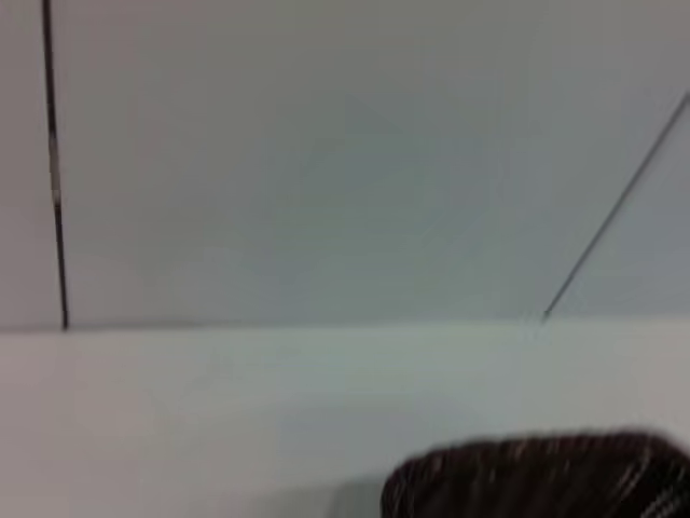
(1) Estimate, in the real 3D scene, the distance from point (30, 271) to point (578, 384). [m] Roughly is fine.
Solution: 0.44 m
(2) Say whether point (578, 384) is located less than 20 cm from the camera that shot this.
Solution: no
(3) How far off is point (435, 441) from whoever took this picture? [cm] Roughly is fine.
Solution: 50 cm
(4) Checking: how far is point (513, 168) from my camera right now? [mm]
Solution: 474 mm
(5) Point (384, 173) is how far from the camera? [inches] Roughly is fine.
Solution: 18 in
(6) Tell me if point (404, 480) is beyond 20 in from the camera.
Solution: no
